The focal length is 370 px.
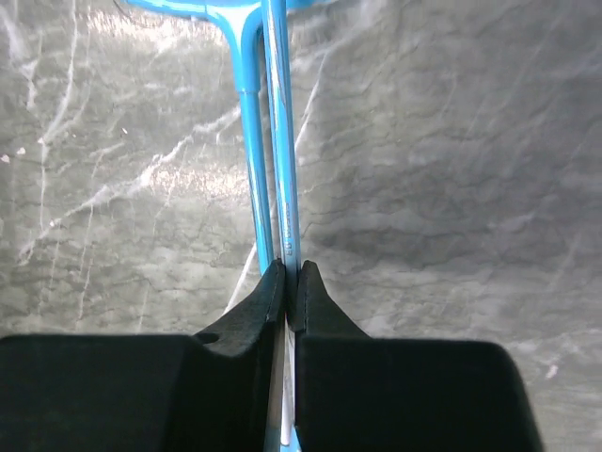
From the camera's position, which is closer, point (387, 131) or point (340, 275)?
point (387, 131)

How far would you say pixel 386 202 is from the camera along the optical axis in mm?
154

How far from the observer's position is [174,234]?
0.579 feet

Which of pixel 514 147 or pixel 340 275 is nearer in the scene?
pixel 514 147

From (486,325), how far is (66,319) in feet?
0.75

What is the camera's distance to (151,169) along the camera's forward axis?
0.537ft

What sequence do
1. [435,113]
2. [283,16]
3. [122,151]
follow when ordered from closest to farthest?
[283,16]
[435,113]
[122,151]

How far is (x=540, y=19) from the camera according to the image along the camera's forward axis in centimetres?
12.0

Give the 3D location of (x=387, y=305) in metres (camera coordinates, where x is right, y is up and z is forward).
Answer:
(0.037, -0.039, 0.176)

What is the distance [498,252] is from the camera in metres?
0.16

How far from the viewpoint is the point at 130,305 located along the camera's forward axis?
0.20m

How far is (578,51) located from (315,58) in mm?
88

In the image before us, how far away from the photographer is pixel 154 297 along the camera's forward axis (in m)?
0.20

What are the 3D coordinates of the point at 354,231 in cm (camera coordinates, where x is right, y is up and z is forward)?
(2.0, -0.3, 16.2)

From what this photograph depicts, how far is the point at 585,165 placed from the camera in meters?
0.14

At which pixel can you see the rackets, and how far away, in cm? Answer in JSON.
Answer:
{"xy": [249, 141], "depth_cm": 13.9}

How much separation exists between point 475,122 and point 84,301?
8.46 inches

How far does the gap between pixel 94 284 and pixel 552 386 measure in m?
0.24
